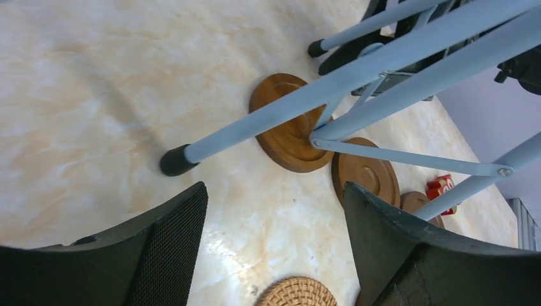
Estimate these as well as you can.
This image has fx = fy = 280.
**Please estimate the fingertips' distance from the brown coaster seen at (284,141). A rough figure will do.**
12 cm

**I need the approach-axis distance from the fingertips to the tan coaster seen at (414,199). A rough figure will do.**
11 cm

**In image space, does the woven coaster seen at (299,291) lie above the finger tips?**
No

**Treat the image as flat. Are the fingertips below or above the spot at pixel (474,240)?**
Above

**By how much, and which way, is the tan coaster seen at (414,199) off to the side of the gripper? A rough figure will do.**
Right by 19 cm

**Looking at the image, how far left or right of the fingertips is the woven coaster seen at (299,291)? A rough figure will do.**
Right by 2 cm

